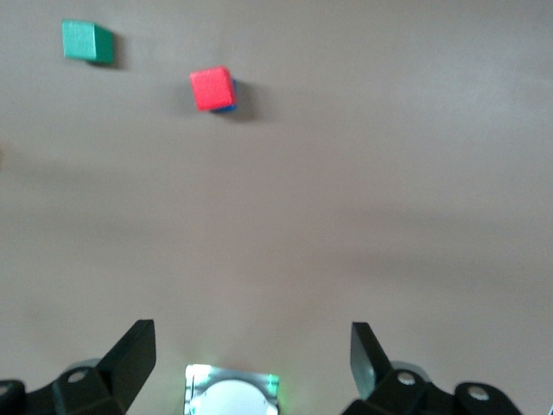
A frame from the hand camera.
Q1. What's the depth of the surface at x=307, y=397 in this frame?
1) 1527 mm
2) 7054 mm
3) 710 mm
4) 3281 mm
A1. 3

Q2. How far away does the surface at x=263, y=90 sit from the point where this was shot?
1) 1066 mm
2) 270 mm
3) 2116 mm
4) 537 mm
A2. 4

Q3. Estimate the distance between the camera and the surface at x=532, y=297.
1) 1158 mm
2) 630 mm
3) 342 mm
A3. 2

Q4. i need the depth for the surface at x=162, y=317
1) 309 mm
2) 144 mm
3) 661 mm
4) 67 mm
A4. 3

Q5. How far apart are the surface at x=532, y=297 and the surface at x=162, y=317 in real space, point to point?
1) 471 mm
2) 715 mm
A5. 2

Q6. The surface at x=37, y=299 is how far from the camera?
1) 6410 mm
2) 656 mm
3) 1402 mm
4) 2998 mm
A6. 2

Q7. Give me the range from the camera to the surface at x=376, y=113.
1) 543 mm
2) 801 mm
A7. 1

